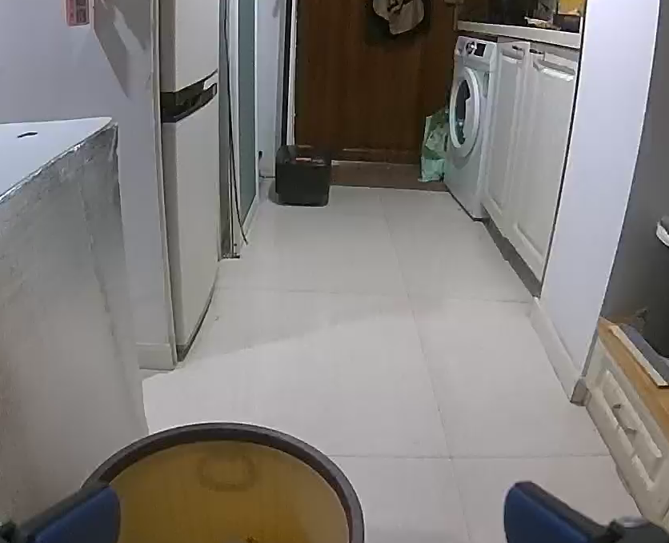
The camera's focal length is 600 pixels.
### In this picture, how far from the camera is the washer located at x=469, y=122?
2.72m.

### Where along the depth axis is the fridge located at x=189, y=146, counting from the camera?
1.49m.

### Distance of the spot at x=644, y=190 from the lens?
1.25m.

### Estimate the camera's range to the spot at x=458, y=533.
1.09m.

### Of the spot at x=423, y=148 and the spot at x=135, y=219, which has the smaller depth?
The spot at x=135, y=219.

